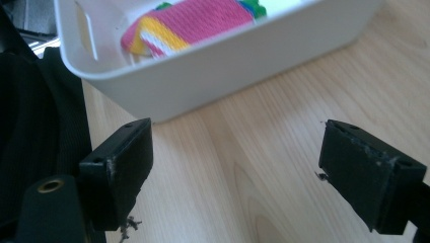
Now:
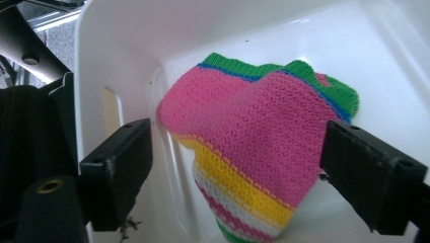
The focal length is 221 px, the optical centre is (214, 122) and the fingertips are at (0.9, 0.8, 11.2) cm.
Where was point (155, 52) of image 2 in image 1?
[120, 5]
